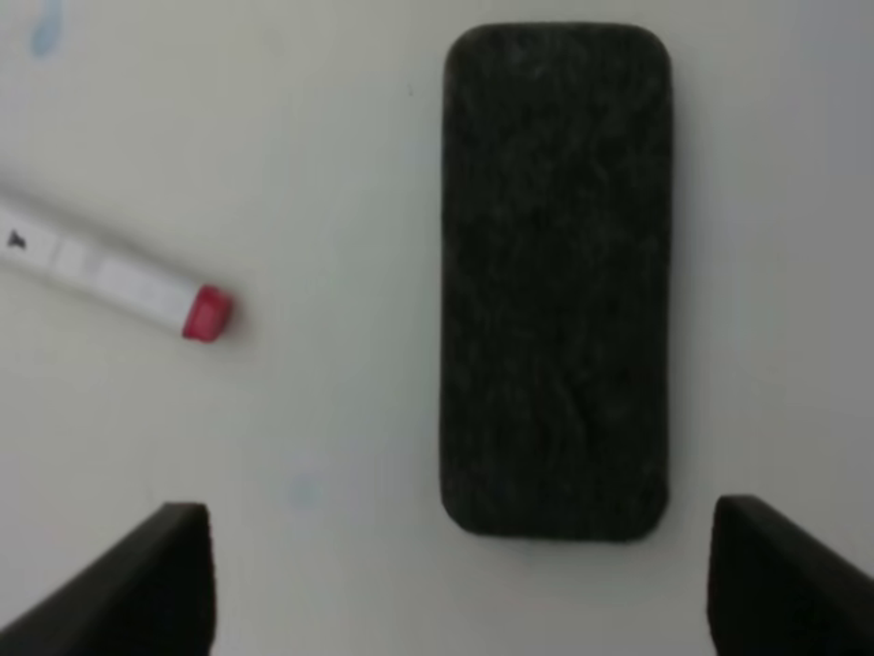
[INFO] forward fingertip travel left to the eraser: 7.4 cm
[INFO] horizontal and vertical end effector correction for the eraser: right by 2.3 cm, up by 1.5 cm
